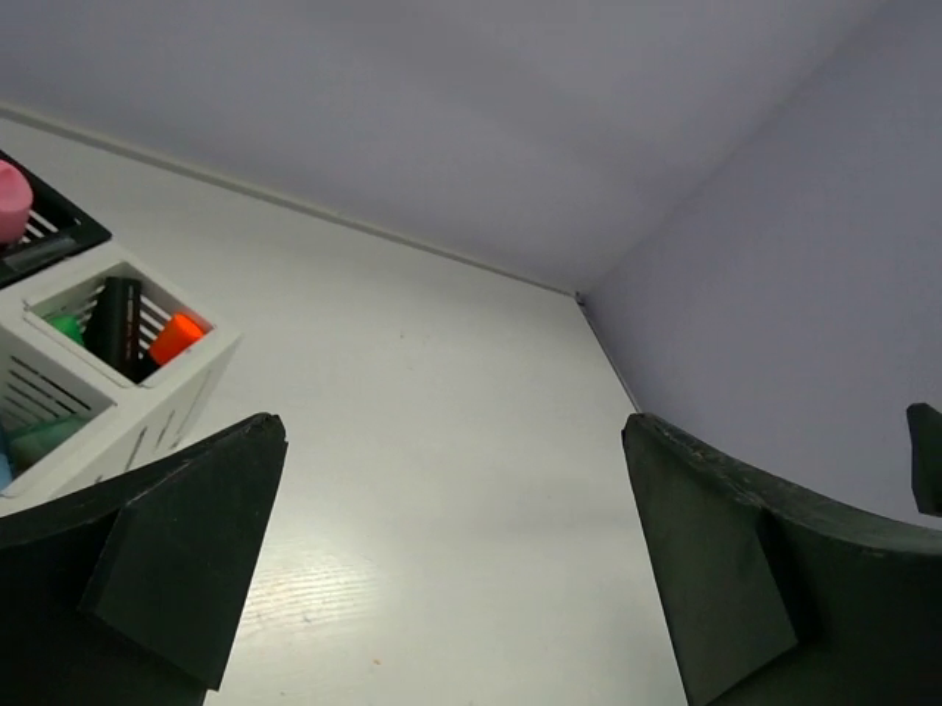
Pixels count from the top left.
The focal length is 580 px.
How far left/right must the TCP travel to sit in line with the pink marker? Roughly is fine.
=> Left: 26 centimetres
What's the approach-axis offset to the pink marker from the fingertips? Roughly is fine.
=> 21 centimetres
